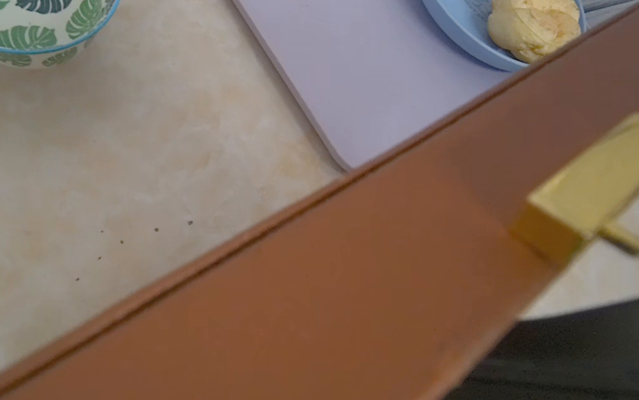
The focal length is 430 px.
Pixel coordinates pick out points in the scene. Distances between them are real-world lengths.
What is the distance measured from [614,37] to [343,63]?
272 mm

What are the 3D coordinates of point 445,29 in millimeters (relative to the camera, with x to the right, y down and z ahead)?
(108, -145, 426)

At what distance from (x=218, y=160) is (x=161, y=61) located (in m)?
0.084

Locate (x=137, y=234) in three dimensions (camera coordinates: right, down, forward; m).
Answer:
(-0.113, 0.021, 0.246)

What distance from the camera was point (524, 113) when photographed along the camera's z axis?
0.089 m

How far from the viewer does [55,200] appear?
0.751 feet

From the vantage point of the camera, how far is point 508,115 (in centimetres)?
8.9

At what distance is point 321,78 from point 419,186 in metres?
0.294

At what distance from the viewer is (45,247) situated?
21.8 cm

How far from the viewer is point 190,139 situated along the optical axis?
0.285 metres

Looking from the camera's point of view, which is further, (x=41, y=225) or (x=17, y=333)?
(x=41, y=225)

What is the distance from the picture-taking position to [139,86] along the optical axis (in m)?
0.280

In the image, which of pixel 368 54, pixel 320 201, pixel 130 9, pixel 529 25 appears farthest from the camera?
pixel 529 25

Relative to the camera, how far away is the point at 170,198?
263 mm

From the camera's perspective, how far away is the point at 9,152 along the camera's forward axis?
225 millimetres

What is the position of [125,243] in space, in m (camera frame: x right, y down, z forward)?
(-0.119, 0.026, 0.241)

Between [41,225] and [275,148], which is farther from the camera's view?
[275,148]

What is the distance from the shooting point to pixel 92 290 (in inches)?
8.76

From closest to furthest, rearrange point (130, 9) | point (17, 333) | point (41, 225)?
point (17, 333) → point (41, 225) → point (130, 9)

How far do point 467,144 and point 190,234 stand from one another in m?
0.212

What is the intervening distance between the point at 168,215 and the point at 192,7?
0.167 m

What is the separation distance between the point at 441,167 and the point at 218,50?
285mm

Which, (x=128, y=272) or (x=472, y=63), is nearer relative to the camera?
(x=128, y=272)
